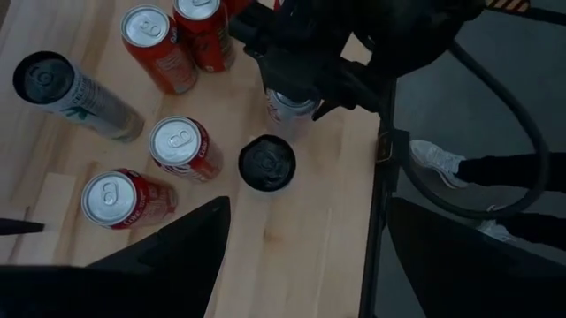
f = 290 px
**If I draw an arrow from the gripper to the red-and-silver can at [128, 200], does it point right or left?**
left

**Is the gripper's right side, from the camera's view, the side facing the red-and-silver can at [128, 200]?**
no

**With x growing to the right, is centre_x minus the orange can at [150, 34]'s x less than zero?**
no

